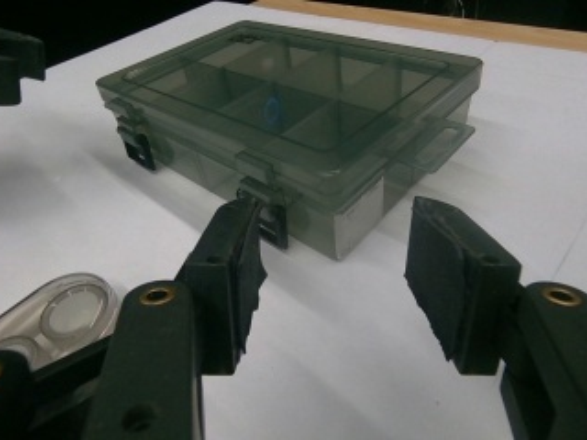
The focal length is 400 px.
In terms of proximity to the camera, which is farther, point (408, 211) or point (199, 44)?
point (199, 44)

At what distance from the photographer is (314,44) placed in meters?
0.272

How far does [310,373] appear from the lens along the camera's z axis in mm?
145

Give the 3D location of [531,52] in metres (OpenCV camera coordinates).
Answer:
(0.192, -0.136, 0.315)

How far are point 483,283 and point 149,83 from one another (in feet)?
0.814

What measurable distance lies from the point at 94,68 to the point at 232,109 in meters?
0.281

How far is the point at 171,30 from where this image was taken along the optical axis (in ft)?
1.582

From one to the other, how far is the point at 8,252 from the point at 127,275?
0.080m

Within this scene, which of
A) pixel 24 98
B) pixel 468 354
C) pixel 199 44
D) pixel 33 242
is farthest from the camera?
pixel 24 98

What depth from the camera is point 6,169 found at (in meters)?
0.286

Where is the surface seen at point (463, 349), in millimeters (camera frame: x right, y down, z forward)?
(34, 26, 78)

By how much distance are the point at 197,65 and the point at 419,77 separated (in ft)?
0.477

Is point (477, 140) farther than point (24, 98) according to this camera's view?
No

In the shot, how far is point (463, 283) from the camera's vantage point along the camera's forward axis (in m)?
0.075

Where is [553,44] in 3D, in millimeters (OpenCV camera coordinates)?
(232, -156, 347)

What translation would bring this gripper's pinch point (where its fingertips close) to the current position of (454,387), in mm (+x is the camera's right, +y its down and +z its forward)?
(43, 51, 22)

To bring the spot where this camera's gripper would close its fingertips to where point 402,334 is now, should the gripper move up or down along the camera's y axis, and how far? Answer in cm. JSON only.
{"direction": "down", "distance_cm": 3.7}

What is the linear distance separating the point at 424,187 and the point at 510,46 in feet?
0.681

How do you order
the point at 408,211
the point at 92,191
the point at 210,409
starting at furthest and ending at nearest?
the point at 92,191 > the point at 408,211 > the point at 210,409

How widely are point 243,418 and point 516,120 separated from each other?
0.232 m

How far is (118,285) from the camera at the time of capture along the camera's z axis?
0.191 meters

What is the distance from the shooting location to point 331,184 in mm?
151

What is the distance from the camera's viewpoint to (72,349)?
0.147 meters

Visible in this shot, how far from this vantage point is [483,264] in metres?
0.071

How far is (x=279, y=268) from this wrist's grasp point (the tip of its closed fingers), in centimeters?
7.6

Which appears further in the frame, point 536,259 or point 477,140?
point 477,140

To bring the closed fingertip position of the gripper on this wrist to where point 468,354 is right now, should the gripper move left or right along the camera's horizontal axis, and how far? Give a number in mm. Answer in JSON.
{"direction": "right", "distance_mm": 23}
